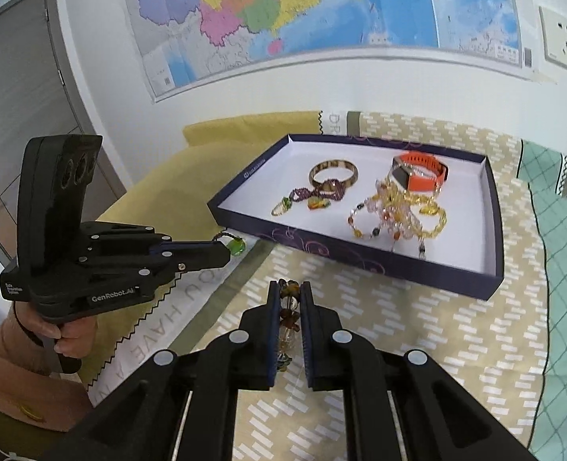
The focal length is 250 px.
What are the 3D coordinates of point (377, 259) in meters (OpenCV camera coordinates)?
(0.073, 0.023, 0.179)

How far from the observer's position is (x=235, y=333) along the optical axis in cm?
8.1

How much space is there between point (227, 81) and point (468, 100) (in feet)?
1.553

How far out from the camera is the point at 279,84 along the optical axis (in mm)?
410

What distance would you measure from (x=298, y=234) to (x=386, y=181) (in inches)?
4.38

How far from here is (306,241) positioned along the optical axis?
21.4cm

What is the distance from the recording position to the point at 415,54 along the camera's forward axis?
248 millimetres

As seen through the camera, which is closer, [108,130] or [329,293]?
[329,293]

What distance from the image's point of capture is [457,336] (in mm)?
130

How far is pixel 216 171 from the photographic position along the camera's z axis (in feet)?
1.352

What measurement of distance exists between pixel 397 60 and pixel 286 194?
26.8 centimetres

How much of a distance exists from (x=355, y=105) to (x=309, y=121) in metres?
0.088

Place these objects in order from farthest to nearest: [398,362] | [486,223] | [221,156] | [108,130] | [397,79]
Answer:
1. [108,130]
2. [221,156]
3. [397,79]
4. [486,223]
5. [398,362]

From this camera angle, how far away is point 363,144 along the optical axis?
1.022 ft

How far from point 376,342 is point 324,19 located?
0.429m

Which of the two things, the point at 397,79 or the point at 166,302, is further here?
the point at 397,79

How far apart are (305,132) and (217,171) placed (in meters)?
0.172

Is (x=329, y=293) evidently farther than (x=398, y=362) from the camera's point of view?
Yes

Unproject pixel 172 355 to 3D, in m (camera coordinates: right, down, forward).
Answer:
(-0.036, 0.041, 0.067)

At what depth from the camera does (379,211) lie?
232mm

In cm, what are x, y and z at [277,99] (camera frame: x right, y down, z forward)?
(-1.2, -25.8, 43.8)

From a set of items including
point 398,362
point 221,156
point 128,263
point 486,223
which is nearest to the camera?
point 398,362

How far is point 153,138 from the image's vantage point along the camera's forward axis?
0.808 metres
